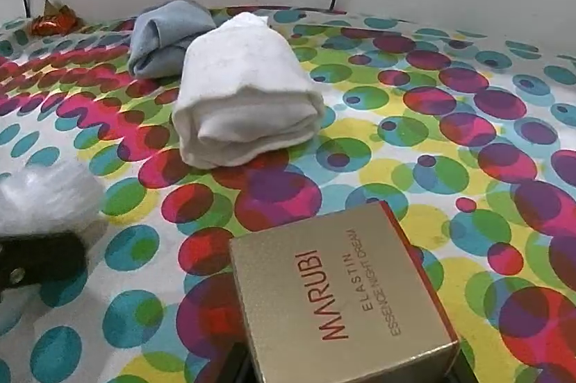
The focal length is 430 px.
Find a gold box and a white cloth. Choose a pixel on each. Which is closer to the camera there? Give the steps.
Gold box: pixel (352, 338), depth: about 8.6 cm
White cloth: pixel (248, 98), depth: about 16.1 cm
Compare the depths: 8.6 < 16.1
Answer: gold box
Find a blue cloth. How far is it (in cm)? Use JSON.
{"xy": [163, 32], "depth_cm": 20.8}
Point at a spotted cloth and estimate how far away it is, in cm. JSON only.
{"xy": [561, 214], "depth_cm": 16.4}
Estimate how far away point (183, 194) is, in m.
0.18
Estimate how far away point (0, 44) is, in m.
0.31
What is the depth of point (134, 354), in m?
0.13
